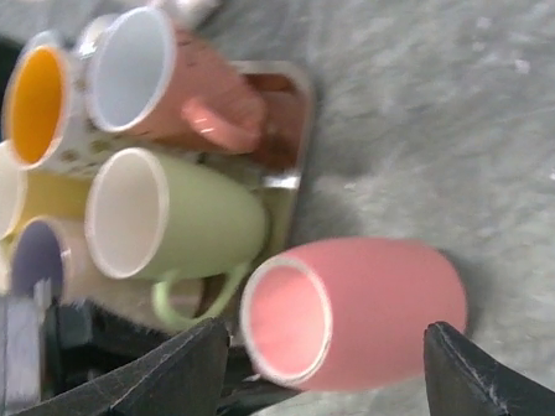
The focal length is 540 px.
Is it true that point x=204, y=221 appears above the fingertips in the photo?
Yes.

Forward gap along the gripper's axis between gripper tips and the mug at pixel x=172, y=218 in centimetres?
14.1 cm.

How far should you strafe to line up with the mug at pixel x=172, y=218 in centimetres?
9.6 cm left.

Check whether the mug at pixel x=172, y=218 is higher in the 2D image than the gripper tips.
Yes.

